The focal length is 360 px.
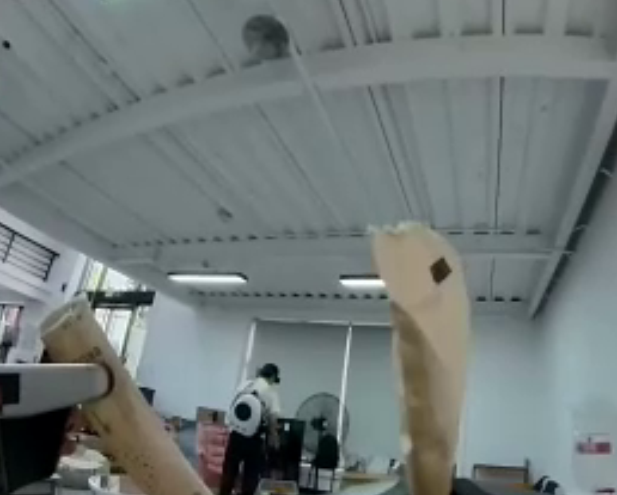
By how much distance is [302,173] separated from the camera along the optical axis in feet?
9.81

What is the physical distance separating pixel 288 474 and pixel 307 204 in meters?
3.54

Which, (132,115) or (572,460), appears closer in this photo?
(572,460)

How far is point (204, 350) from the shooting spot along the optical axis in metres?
5.76

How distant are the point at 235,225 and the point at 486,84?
9.633 feet

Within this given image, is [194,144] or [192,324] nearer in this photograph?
[194,144]

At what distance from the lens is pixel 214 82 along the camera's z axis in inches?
87.33

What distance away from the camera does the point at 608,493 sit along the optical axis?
3.632 feet

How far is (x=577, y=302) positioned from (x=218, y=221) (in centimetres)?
360.4

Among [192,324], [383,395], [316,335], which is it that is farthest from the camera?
[192,324]

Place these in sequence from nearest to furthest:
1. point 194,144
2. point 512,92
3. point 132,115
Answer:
point 512,92 < point 132,115 < point 194,144

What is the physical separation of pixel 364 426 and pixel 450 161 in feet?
12.60

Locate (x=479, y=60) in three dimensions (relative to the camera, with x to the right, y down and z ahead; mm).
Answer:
(727, -897, 1484)

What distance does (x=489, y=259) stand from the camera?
3.53 m

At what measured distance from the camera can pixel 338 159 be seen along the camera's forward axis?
107.40 inches

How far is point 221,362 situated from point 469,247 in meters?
4.13

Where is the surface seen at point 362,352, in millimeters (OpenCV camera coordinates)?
(723, 1500, 5026)

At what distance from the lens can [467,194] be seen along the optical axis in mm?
2696

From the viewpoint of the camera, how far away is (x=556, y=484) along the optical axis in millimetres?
2443

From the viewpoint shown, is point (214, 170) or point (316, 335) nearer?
point (214, 170)

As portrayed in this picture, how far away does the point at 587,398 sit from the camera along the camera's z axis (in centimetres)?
187.8

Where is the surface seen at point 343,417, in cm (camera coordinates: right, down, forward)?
(39.2, 237.1, 478.6)

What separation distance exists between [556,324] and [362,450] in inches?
123.68
